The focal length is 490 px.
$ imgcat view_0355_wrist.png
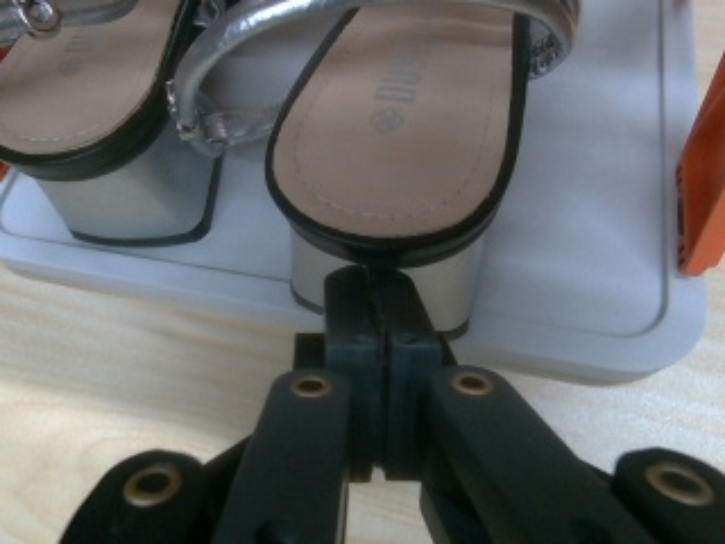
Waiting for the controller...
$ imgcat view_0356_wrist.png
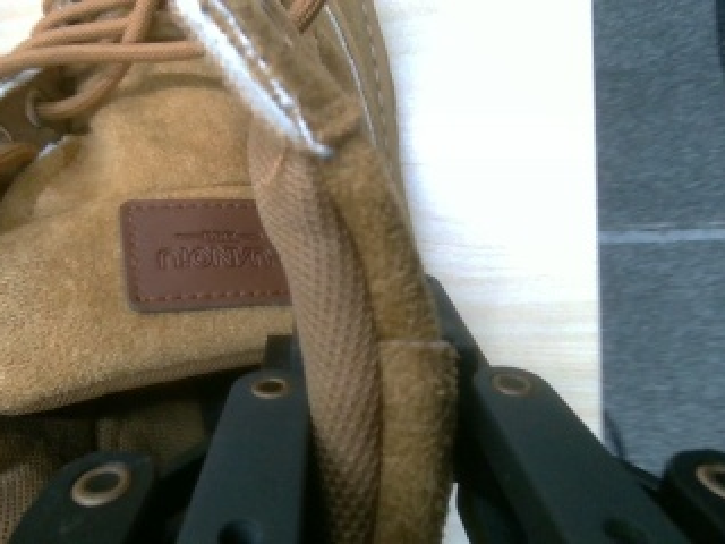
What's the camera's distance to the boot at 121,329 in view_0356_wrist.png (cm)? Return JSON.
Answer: {"estimate_cm": 10.1}
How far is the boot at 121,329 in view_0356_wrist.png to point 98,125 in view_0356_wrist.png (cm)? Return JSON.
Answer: {"estimate_cm": 7.6}
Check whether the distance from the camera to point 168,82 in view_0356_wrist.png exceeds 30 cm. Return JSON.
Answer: {"estimate": false}
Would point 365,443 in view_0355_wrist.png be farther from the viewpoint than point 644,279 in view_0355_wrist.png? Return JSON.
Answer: {"estimate": false}
